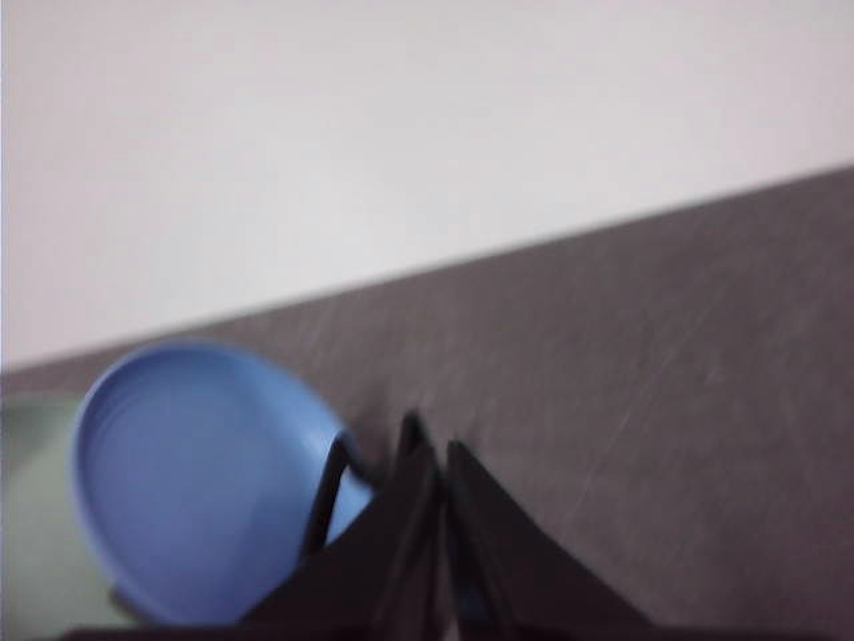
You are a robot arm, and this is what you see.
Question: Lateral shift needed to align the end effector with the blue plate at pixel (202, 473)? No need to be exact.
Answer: 14 cm left

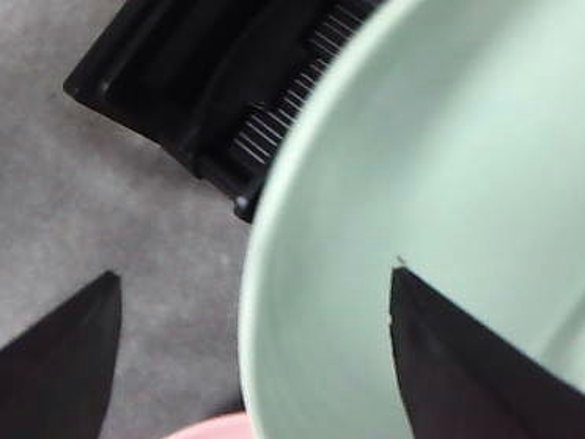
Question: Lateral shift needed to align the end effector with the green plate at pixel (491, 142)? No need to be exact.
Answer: 7 cm right

